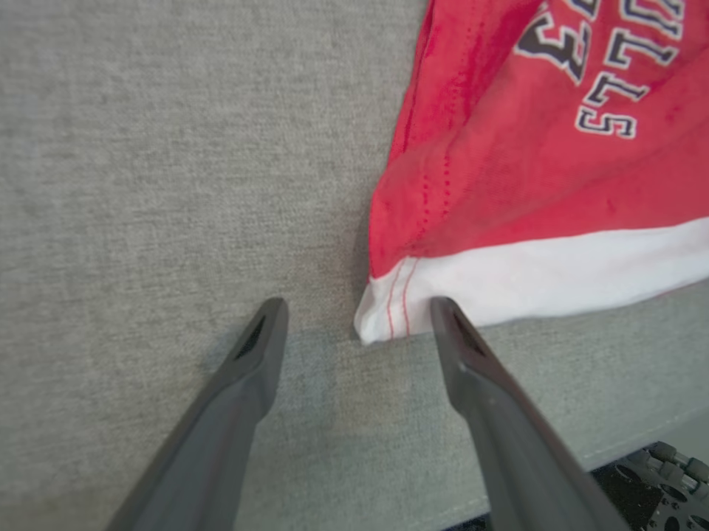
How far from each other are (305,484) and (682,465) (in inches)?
20.18

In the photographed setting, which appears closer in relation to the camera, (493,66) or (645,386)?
(493,66)

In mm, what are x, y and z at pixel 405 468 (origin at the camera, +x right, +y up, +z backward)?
(16, -63, -108)

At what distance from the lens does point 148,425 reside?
8.6cm

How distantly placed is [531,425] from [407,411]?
5.1 cm

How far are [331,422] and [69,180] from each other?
91 mm

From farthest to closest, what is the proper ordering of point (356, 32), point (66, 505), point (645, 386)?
point (645, 386) > point (356, 32) > point (66, 505)

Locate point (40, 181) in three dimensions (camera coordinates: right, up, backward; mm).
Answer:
(-74, 20, -86)

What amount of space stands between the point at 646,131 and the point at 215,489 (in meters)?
0.164

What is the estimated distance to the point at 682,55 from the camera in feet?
0.402

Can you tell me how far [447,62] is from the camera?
0.384 ft

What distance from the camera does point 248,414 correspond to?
0.242 ft

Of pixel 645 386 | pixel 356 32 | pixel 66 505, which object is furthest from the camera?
pixel 645 386

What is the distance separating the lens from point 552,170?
109 millimetres

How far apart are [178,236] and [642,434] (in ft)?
0.606

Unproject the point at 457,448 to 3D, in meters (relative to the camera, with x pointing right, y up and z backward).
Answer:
(0.034, -0.060, -0.114)

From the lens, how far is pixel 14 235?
3.26 inches

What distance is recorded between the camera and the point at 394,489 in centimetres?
10.7

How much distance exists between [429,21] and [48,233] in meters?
0.125

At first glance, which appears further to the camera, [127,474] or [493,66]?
[493,66]

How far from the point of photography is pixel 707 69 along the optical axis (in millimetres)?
125

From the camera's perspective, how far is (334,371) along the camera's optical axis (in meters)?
0.102

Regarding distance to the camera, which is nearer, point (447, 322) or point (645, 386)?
point (447, 322)
